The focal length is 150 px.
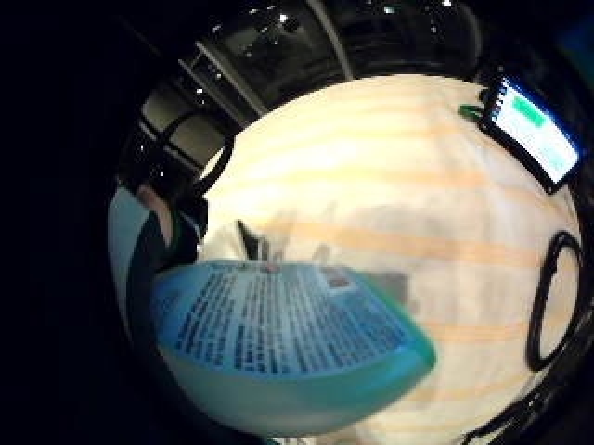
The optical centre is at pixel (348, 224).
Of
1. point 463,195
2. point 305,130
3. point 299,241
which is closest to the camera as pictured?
point 463,195

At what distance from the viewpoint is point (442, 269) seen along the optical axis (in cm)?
9.7

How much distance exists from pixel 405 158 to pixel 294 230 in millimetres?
137

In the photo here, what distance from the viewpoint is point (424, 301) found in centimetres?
9.5

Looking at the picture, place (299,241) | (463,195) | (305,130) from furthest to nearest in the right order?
(305,130), (299,241), (463,195)

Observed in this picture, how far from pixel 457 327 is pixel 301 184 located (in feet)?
0.687

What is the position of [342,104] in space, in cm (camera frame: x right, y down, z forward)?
(-1.0, -21.2, 21.5)

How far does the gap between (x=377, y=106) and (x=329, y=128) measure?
84mm

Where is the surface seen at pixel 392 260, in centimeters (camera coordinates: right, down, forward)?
(3.5, 2.8, 11.3)

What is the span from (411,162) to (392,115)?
92 mm

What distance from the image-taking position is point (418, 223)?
0.380 ft

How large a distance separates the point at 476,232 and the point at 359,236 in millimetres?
101

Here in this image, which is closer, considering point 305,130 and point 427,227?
point 427,227

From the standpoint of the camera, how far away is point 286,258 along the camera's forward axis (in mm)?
145

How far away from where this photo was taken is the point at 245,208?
0.636 feet

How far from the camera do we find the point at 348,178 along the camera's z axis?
153 mm

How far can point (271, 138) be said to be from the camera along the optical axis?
0.251m

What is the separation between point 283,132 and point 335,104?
11.3 cm

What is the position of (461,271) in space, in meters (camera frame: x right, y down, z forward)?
(0.087, 0.036, 0.092)

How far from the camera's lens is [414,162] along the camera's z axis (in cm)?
13.5

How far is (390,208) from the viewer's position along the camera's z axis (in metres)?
0.128

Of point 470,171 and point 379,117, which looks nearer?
point 470,171
